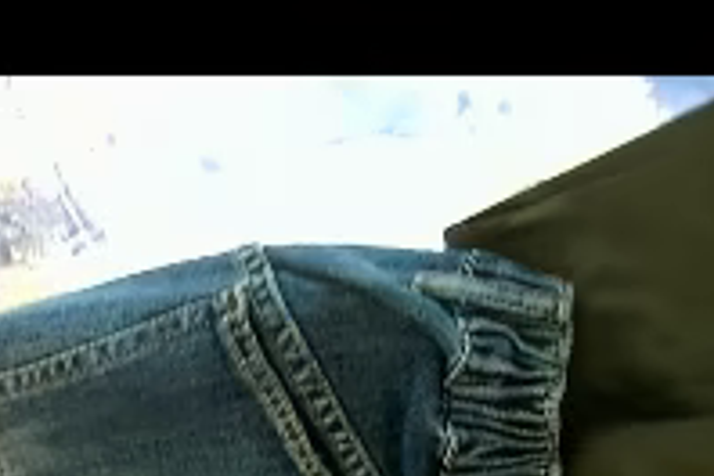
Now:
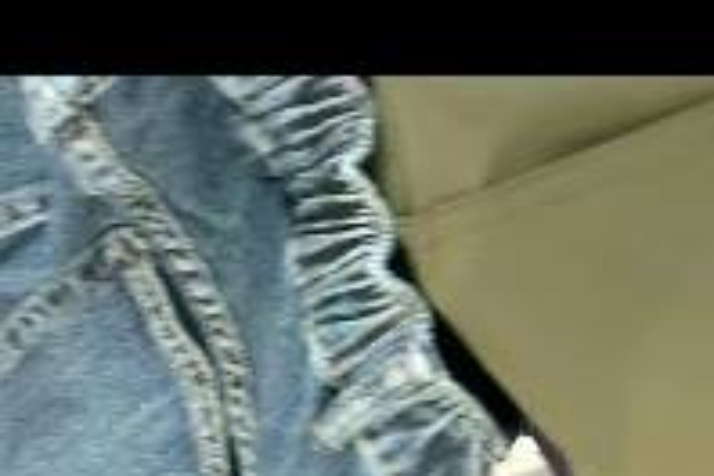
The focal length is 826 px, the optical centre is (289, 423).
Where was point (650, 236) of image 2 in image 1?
out of view
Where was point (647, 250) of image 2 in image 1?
out of view
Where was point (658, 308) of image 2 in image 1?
out of view
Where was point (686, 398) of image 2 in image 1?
out of view
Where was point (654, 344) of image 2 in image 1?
out of view
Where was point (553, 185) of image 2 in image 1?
out of view
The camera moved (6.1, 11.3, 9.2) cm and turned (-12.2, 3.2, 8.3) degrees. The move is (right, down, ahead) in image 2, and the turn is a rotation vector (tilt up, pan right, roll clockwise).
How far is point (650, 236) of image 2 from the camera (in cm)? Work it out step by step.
Same point in image 1: out of view, so can't triangulate
Depth ≈ 18.4 cm
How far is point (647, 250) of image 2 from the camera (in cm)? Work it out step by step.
Same point in image 1: out of view, so can't triangulate
Depth ≈ 18.5 cm
